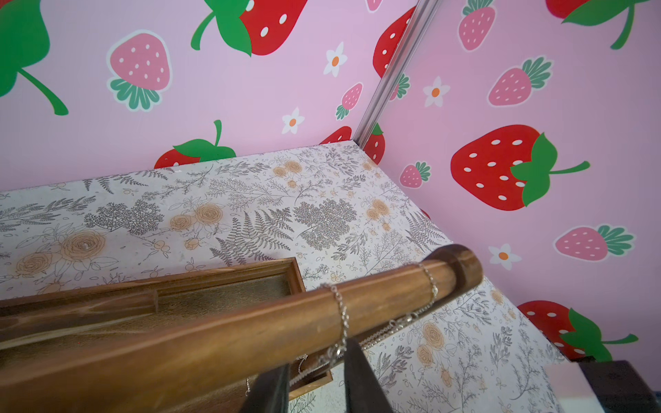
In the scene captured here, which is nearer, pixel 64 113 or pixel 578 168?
pixel 64 113

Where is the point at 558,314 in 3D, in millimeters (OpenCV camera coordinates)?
(513, 202, 499)

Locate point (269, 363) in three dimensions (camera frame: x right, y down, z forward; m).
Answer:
(-0.014, 0.037, 0.062)

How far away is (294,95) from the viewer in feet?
1.563

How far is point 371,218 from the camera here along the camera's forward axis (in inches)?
19.26

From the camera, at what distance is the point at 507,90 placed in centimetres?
45.8

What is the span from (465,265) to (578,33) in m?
0.535

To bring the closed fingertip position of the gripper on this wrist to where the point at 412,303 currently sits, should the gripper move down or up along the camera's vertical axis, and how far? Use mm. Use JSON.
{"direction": "up", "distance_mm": 18}

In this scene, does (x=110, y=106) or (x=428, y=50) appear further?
(x=428, y=50)

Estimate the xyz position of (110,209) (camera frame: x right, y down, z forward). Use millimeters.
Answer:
(-292, -7, 318)

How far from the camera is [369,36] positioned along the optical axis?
1.601 feet

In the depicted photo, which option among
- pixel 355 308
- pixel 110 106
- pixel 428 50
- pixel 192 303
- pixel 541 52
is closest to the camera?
pixel 355 308

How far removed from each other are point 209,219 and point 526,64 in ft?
2.033

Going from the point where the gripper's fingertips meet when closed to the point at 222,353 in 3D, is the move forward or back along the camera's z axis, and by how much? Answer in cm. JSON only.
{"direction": "back", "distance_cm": 3.9}

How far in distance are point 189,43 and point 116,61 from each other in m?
0.088

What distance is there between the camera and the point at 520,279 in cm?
53.0

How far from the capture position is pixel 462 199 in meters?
0.572

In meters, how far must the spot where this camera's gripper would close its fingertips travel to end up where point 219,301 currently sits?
0.243

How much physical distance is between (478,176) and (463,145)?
0.248 feet

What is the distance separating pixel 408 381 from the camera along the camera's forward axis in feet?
1.032

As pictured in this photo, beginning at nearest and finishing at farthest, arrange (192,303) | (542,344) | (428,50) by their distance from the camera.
(192,303) → (542,344) → (428,50)

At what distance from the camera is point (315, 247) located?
39.5cm

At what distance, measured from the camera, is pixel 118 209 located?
0.322 m

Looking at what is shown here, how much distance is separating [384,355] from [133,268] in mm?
345

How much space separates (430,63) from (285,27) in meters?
0.358

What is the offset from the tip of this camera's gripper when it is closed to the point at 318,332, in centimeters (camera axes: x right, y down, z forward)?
(-0.1, -1.7, -2.5)
